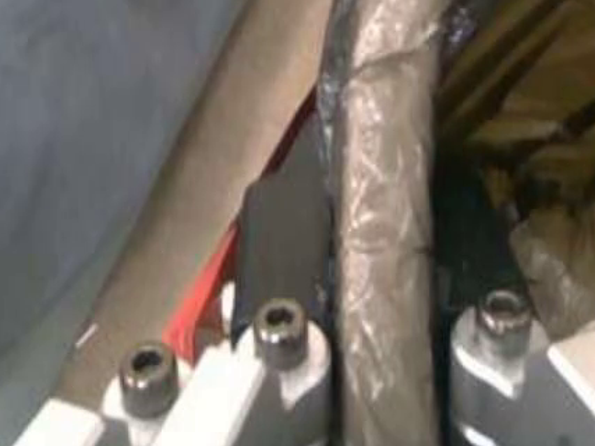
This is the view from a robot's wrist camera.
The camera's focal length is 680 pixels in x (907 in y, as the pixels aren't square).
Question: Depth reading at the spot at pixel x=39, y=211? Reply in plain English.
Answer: The camera is 45.9 cm from the spot at pixel x=39, y=211.

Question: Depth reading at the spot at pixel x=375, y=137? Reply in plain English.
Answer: The camera is 10.3 cm from the spot at pixel x=375, y=137.

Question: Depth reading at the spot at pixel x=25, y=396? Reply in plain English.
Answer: The camera is 56.8 cm from the spot at pixel x=25, y=396.

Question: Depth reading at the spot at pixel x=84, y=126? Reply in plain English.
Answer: The camera is 48.4 cm from the spot at pixel x=84, y=126.

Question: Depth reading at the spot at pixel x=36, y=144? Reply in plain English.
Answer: The camera is 44.5 cm from the spot at pixel x=36, y=144.

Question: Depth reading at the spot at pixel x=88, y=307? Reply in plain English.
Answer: The camera is 62.2 cm from the spot at pixel x=88, y=307.

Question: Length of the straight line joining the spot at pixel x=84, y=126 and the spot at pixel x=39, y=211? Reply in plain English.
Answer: About 5.6 cm, straight-line.

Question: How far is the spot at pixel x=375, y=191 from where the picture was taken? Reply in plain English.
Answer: 10.2 cm from the camera.

